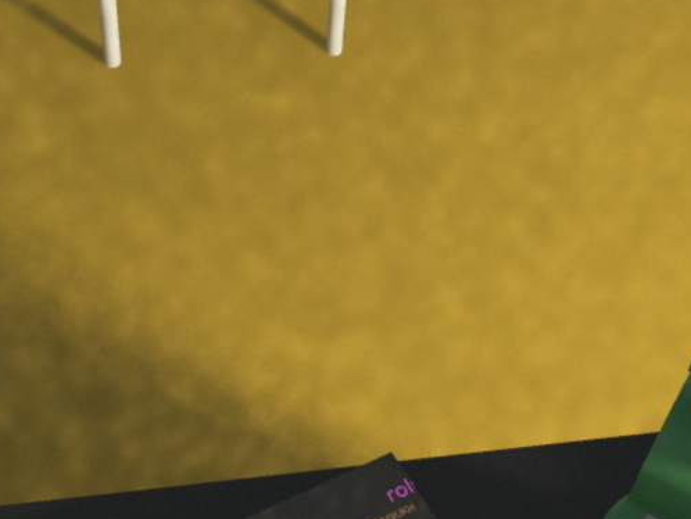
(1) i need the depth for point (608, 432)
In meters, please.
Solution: approximately 1.83 m
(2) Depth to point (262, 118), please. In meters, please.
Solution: approximately 2.19 m
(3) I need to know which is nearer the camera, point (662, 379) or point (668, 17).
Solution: point (662, 379)
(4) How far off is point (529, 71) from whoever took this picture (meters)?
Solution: approximately 2.31 m
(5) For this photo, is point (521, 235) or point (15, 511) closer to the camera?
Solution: point (15, 511)
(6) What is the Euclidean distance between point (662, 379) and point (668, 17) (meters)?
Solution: approximately 0.85 m
